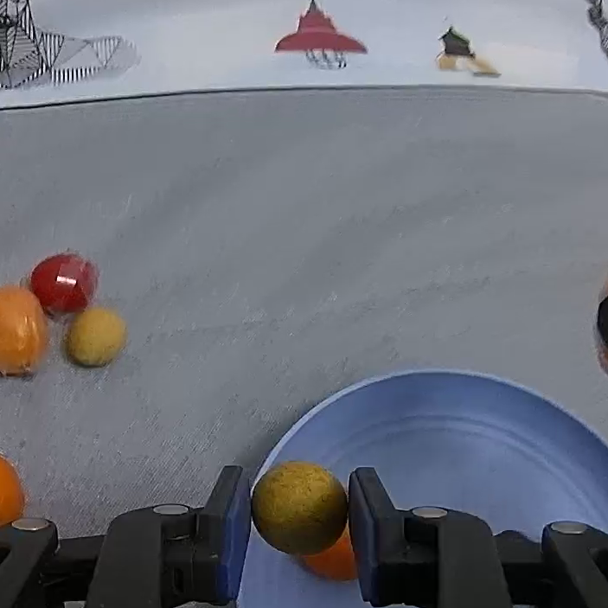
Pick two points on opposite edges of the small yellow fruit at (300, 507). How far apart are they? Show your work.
True size ≈ 2.2 cm
Endpoints: (300, 462), (300, 555)
Size in pixels = 555 - 462 = 93 px
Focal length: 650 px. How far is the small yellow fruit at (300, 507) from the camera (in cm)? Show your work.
Depth = focal length · true size / size in pixels = 650 · 2.2 / 93 = 15.4 cm
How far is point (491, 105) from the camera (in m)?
0.50
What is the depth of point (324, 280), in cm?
35.4
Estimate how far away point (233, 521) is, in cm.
11.4
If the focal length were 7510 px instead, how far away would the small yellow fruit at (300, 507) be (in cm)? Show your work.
Depth = focal length · true size / size in pixels = 7510 · 2.2 / 93 = 177.7 cm
